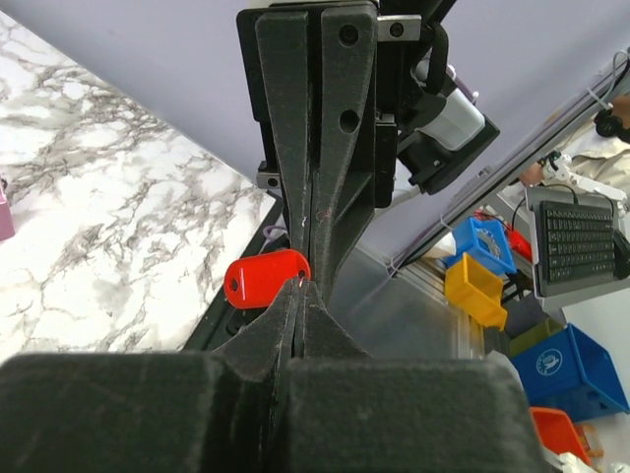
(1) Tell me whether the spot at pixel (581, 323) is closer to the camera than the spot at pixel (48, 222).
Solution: No.
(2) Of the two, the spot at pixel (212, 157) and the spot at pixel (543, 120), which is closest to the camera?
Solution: It's the spot at pixel (543, 120).
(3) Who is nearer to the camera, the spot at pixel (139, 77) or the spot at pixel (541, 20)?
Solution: The spot at pixel (541, 20) is closest.
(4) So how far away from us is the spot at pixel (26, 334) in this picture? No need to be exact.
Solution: The spot at pixel (26, 334) sits about 46 centimeters away.
